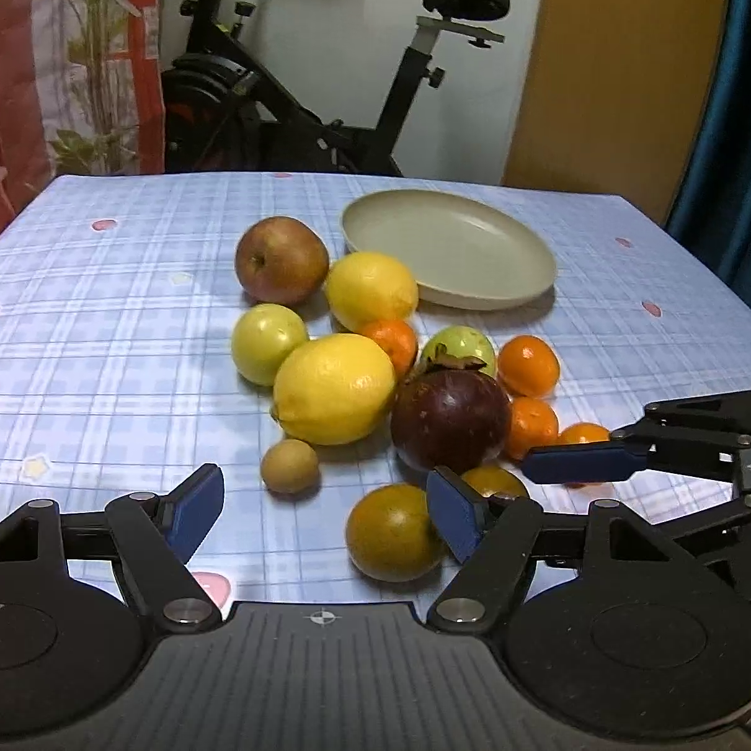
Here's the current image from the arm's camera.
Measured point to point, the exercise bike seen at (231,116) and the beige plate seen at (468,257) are 96 cm apart.
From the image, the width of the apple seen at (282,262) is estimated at 6 cm.
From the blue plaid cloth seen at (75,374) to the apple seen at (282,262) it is 15 cm.
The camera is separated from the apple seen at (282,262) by 30 cm.
